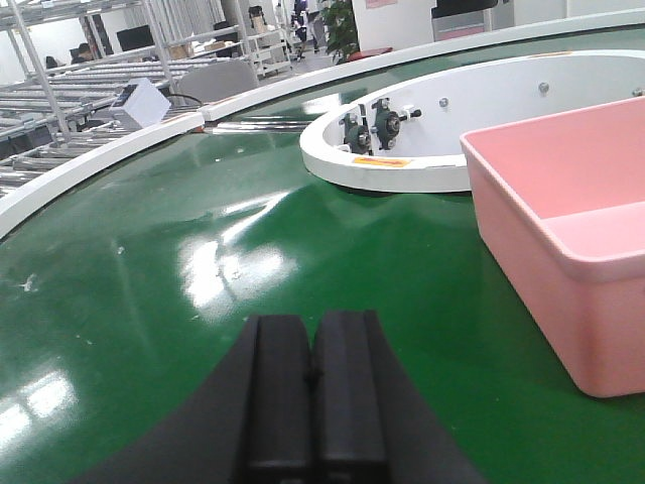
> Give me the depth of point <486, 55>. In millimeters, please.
~1379 mm.
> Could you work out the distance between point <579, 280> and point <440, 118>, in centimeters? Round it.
~88 cm.
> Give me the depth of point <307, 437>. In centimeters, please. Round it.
~8 cm.
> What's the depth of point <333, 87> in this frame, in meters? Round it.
~1.42 m.
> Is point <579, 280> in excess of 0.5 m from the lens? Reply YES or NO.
NO.
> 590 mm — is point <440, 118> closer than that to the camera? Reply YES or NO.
NO.
